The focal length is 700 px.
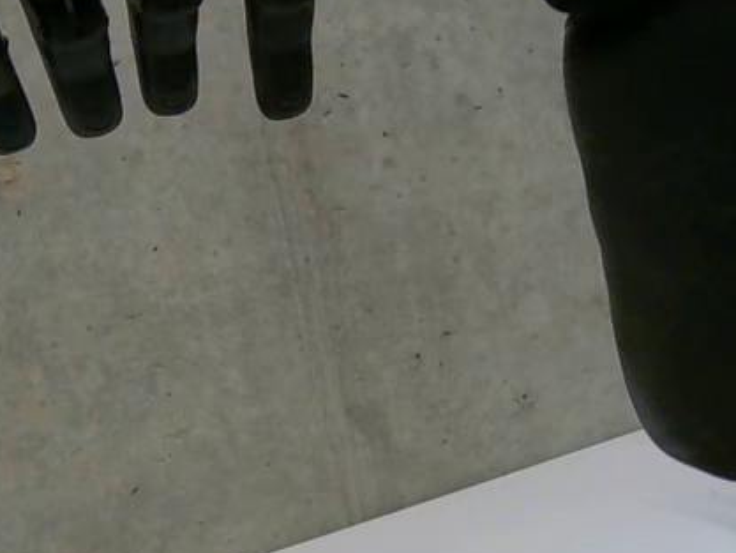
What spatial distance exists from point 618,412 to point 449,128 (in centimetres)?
37.8

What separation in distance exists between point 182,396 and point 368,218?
256mm

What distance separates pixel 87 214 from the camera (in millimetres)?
616

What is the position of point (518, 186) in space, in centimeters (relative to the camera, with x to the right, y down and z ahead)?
(15.8, -9.5, 77.0)

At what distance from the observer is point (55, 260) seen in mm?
606

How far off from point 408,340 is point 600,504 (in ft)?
0.786

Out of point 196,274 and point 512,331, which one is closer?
point 196,274

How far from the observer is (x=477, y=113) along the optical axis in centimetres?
75.3

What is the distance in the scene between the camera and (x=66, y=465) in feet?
1.992

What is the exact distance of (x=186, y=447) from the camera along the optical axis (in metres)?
0.645

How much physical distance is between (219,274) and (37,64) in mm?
246

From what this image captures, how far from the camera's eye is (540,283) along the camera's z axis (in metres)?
0.780

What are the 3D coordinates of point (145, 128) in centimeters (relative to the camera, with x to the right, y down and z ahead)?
(-20.6, -13.7, 63.5)

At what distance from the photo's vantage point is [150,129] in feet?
2.089

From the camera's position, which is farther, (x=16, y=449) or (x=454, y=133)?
(x=454, y=133)

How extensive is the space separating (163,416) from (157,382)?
0.033 m

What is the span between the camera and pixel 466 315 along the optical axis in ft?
2.458

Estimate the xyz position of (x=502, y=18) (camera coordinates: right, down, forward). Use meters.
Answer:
(0.138, -0.268, 0.762)

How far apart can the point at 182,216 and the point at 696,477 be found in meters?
0.547

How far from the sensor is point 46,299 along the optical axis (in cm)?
60.3

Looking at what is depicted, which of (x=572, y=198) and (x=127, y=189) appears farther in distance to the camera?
(x=572, y=198)
